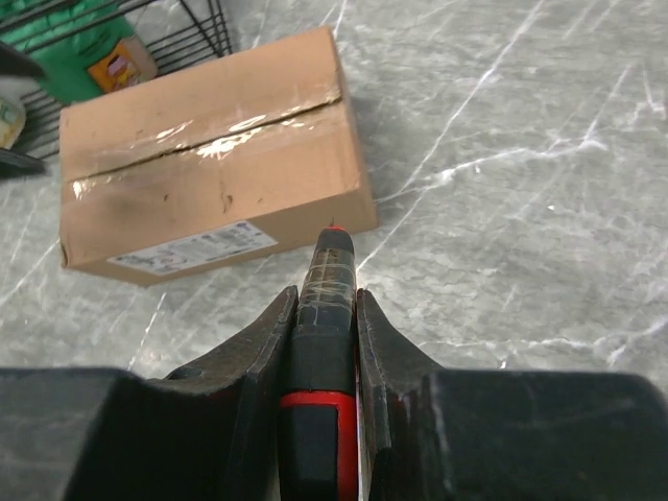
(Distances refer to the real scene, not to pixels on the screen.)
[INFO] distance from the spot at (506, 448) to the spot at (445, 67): 18.3 in
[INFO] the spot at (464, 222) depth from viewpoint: 15.5 in
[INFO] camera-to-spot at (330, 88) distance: 13.1 in
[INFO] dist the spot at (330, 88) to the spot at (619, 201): 11.0 in
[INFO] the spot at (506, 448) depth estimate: 1.5 in
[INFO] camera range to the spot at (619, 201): 14.6 in
